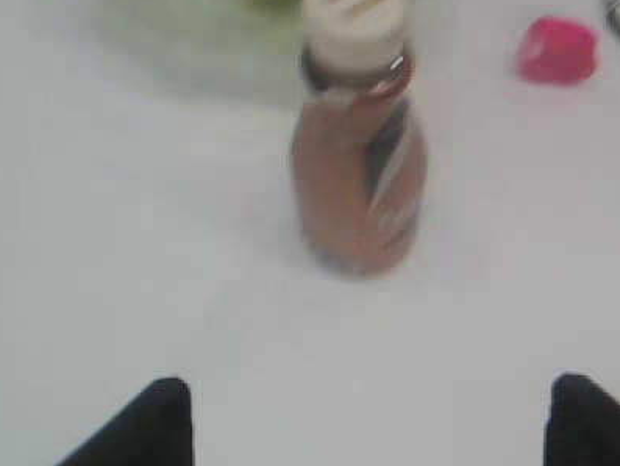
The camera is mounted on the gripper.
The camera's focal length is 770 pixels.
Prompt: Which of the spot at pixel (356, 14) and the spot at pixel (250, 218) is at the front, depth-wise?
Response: The spot at pixel (356, 14)

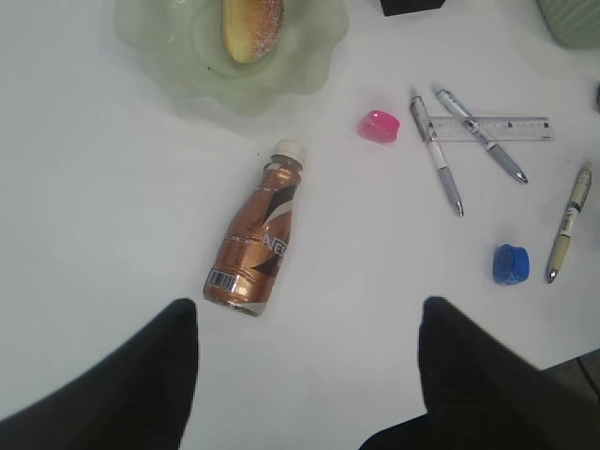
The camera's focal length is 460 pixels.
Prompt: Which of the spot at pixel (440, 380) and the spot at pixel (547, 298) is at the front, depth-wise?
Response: The spot at pixel (440, 380)

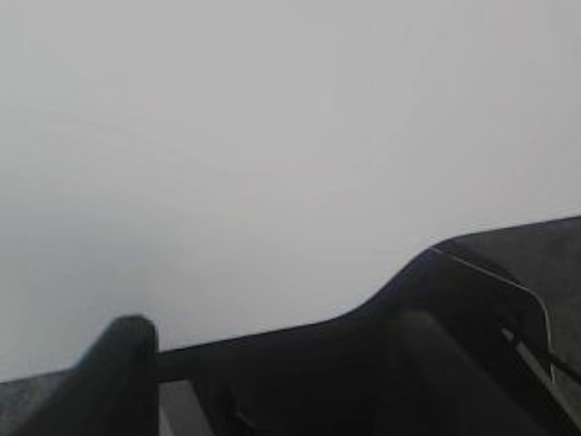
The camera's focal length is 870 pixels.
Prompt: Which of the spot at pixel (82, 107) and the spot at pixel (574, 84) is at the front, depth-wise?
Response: The spot at pixel (82, 107)

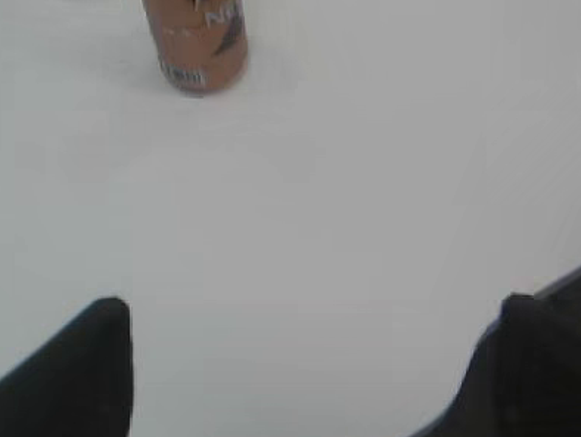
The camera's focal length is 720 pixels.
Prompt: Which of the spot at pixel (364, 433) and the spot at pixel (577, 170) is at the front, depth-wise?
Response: The spot at pixel (364, 433)

